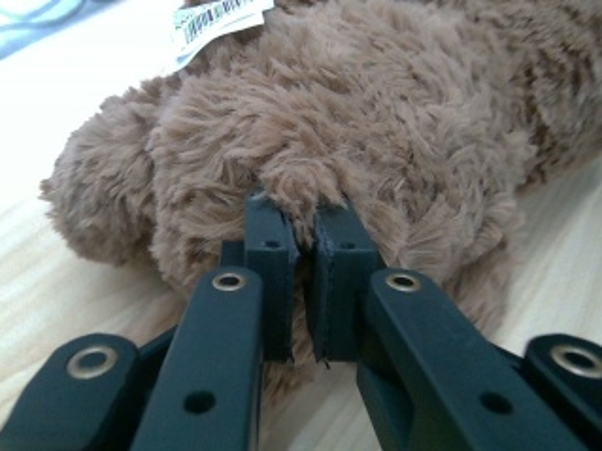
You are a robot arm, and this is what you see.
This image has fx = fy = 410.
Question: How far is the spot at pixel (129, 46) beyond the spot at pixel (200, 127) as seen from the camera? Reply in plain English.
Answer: 23.7cm.

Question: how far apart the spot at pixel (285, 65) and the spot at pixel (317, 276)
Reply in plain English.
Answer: It's about 8.5cm.

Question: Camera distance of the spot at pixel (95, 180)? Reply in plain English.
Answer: Its depth is about 16.8cm.

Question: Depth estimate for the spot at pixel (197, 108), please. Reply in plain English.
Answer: The camera is 13.2cm from the spot at pixel (197, 108).

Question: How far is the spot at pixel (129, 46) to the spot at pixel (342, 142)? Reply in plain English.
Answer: About 32.2cm.

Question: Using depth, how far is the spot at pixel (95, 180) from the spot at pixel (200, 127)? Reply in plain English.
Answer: approx 7.1cm

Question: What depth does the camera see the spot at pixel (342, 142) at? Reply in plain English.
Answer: I'd say 12.7cm.

